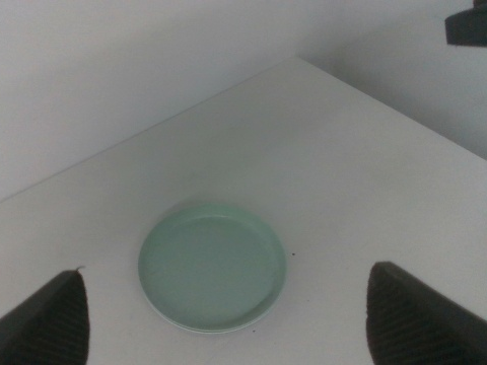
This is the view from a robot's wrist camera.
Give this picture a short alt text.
Green dish on a pale tabletop between dark gripper fingers
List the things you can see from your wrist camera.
I can see a round green dish on a pale surface, plain light walls, my two dark gripper fingers, and part of a dark object at the top right.
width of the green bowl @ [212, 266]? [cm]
19.0
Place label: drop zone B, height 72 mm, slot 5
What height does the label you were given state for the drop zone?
72 mm
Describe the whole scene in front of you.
A round, pale green dish that looks empty sits on a smooth, light-coloured surface, with plain pale walls meeting in a corner behind it. My dark gripper fingers show at the lower left and lower right. Part of another dark object pokes in at the top right, but too little of it shows to say what it is.
